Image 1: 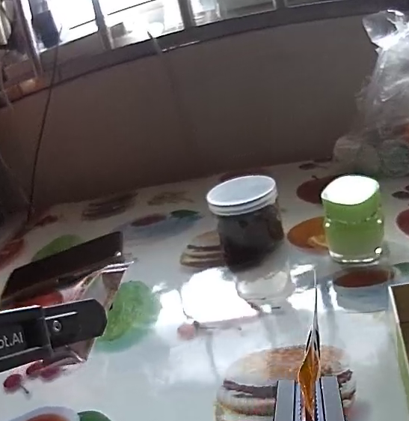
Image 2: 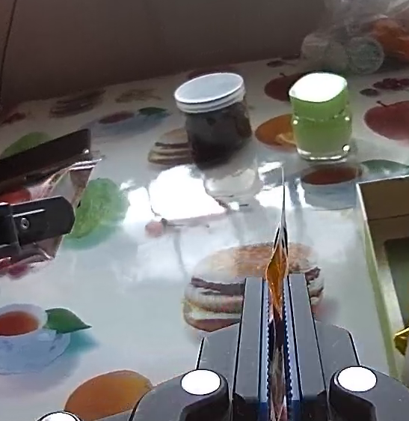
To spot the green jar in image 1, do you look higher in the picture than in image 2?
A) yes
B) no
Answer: B
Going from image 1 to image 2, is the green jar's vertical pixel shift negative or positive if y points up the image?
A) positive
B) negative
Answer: A
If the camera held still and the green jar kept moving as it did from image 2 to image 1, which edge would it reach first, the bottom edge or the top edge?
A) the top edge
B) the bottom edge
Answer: B
